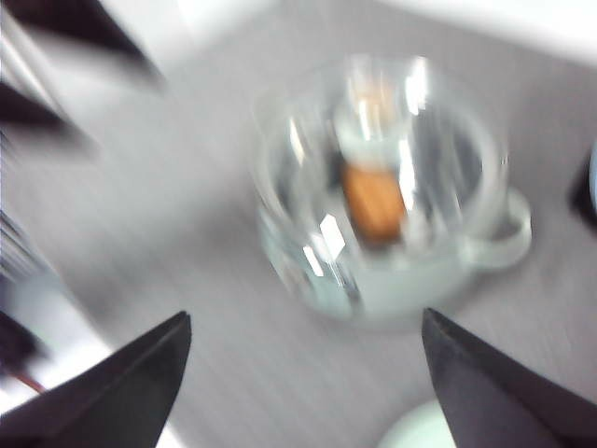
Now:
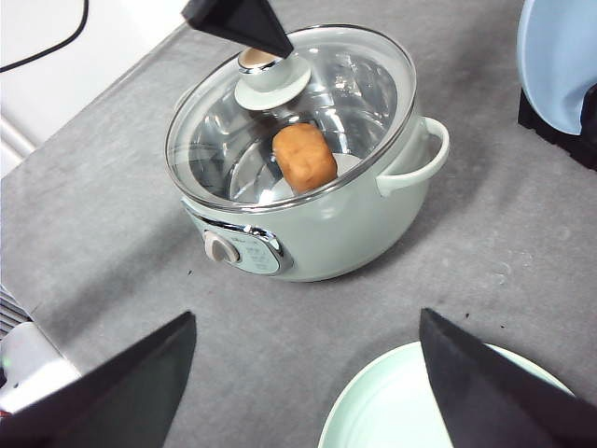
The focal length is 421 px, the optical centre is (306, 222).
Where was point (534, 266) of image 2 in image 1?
[569, 342]
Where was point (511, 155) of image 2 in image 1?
[557, 232]
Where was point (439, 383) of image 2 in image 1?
on the gripper
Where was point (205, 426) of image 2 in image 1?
[247, 432]
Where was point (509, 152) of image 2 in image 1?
[556, 228]
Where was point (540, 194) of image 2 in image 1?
[580, 275]
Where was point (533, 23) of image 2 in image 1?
out of view
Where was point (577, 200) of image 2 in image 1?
out of view
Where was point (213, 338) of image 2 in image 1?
[259, 348]
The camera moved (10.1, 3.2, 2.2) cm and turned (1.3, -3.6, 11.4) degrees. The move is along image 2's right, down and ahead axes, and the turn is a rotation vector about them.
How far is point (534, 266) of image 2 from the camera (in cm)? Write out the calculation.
Match in image 1: (569, 342)
Lens distortion: small
With the camera's turn undone = (569, 342) rotated by (-1.3, 3.6, -11.4) degrees = (630, 298)
Shift in x = 630 - 534 = 96 px
Pixels from centre = 630 - 306 = 324 px
Depth = (focal length · move right - pixels from centre · move ahead) / shift = (421 · 10.1 - 324 · 2.2) / 96 = (4252.1 - 712.8) / 96 = 3539.3 / 96 = 36.9 cm
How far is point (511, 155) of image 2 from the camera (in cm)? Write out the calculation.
Match in image 1: (557, 232)
Lens distortion: small
With the camera's turn undone = (557, 232) rotated by (-1.3, 3.6, -11.4) degrees = (592, 188)
Shift in x = 592 - 511 = 81 px
Pixels from centre = 592 - 306 = 286 px
Depth = (focal length · move right - pixels from centre · move ahead) / shift = (421 · 10.1 - 286 · 2.2) / 81 = (4252.1 - 629.2) / 81 = 3622.9 / 81 = 44.7 cm
